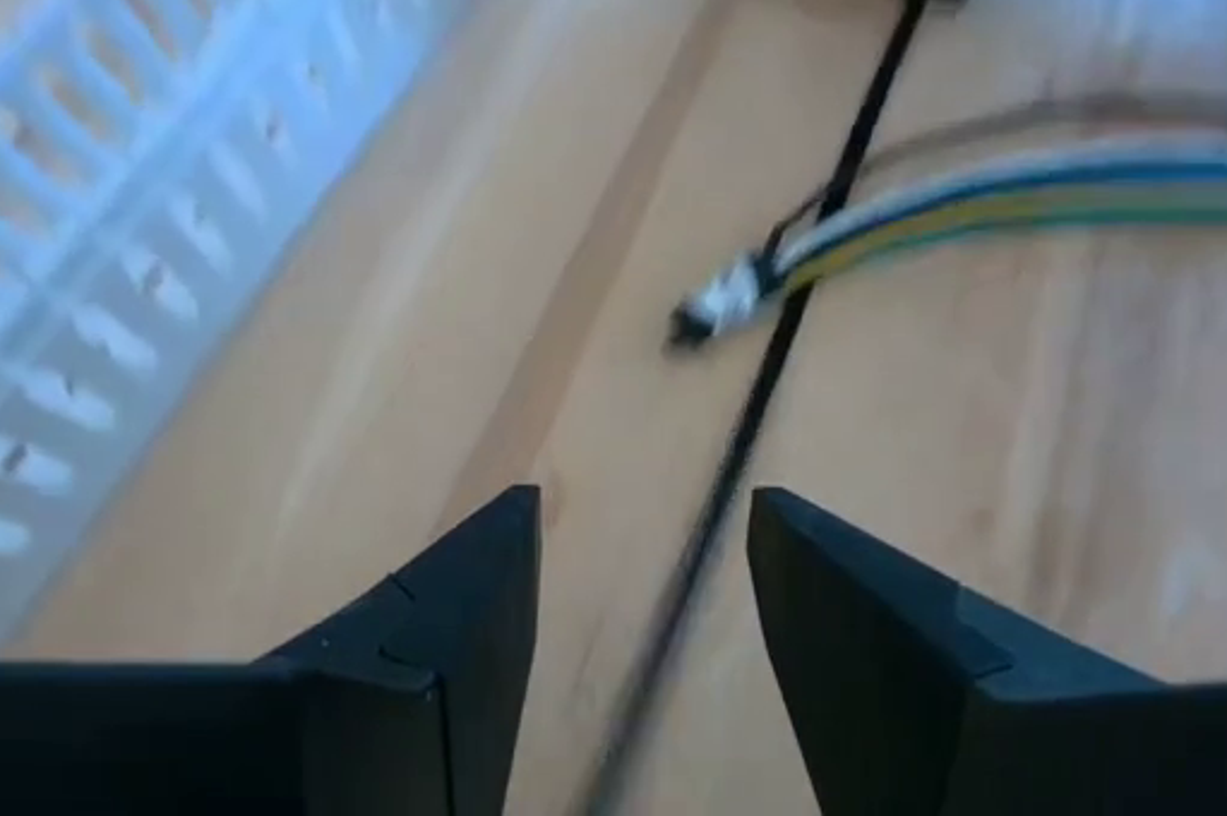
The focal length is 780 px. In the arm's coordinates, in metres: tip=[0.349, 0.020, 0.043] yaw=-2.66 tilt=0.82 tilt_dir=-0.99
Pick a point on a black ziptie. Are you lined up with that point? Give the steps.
Black ziptie: pixel (685, 574)
Going straight down, the gripper lands at: (656, 595)
Offset right in the image ≈ 0.005 m
Offset up in the image ≈ 0.004 m
Image right, in the arm's axes = (cos(yaw), sin(yaw)) = (cos(-2.66), sin(-2.66)) = (-0.886, -0.463)
Image up, in the arm's axes = (-sin(yaw), cos(yaw)) = (0.463, -0.886)
Move = offset right * image right + offset up * image up = 0.005 * (-0.886, -0.463) + 0.004 * (0.463, -0.886) = (-0.003, -0.006) m
Target = tip + move = (0.349, 0.020) + (-0.003, -0.006) = (0.346, 0.014) m
Length of the move = sqrt((-0.003)^2 + (-0.006)^2) = 0.007 m
Lined up (within 0.02 m)? 0.007 < 0.02, so yes
